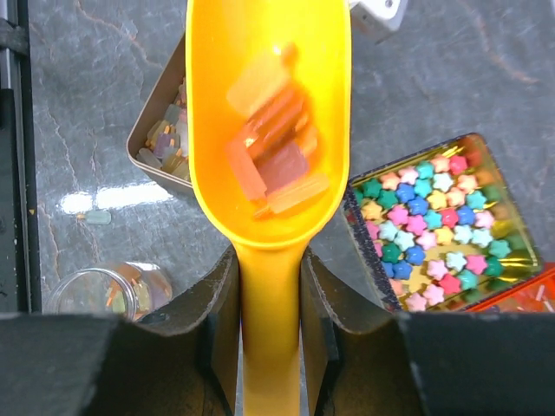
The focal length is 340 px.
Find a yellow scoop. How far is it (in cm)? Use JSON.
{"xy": [230, 32], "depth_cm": 13.6}
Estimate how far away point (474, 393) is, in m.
0.029
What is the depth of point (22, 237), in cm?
37.4
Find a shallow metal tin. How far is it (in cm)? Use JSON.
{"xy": [523, 263], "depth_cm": 38.1}
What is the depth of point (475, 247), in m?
0.399
